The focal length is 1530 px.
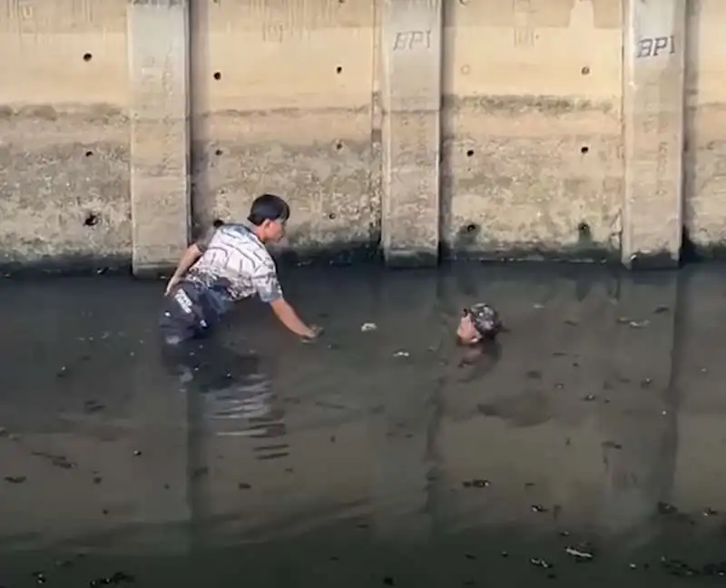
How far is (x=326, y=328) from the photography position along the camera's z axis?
9.23 metres

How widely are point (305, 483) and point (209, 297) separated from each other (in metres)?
2.23

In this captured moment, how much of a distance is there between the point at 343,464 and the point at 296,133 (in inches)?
170

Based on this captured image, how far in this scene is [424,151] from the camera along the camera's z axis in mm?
10680

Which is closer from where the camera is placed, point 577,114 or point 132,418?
point 132,418

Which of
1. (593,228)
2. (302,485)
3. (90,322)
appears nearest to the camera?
(302,485)

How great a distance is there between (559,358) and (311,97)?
3.12 m

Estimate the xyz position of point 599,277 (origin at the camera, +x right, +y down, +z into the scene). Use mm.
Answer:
(1664, -118, 10742)

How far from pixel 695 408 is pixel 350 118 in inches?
158

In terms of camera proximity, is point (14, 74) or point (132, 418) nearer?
point (132, 418)

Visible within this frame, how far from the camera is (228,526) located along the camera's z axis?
6.13 meters

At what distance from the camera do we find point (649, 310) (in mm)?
9789

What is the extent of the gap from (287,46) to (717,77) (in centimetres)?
309

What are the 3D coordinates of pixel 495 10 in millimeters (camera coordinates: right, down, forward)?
(935, -2007, 10805)

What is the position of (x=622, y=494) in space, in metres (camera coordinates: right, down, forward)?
(1.11, 0.86, 6.54)

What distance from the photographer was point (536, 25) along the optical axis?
428 inches

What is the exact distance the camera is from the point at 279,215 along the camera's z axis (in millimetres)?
8445

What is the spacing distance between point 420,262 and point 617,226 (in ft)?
4.83

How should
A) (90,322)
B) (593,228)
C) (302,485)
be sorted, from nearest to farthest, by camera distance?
(302,485)
(90,322)
(593,228)

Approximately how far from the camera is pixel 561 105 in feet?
36.1

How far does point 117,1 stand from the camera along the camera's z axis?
10297 mm

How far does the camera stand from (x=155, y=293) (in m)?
10.1
